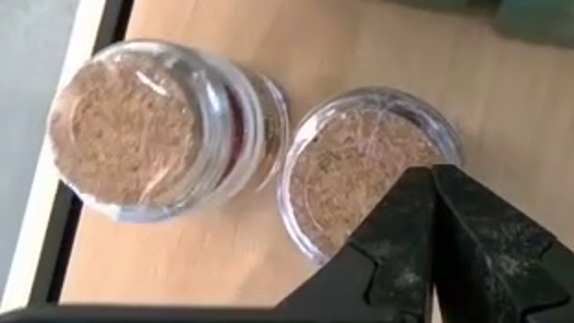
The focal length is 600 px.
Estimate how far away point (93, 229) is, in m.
0.17
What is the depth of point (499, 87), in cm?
16.5
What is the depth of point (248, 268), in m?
0.17
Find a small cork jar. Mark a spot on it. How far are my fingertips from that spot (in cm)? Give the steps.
Where the fingertips would meet: at (433, 193), depth ≈ 11.0 cm
Small cork jar: at (167, 126), depth ≈ 11.4 cm
Ahead = object depth − fingertip depth = 11.4 − 11.0 = 0.4 cm
Right of the fingertips ≈ -5.1 cm
Down from the fingertips ≈ -1.2 cm
Total distance = √(ahead² + right² + down²) = √(0.4² + (-5.1)² + (-1.2)²) = 5.3 cm
